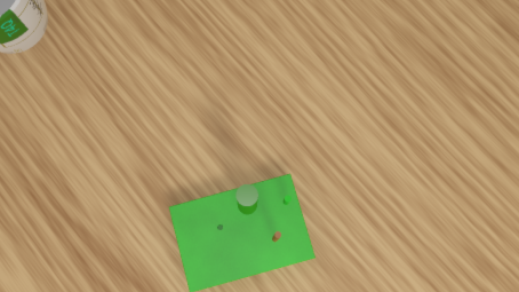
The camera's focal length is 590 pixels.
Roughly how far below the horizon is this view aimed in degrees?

78

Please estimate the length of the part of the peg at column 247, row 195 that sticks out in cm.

5.3

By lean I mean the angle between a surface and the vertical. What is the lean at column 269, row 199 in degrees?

90

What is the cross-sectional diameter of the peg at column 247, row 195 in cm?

1.4

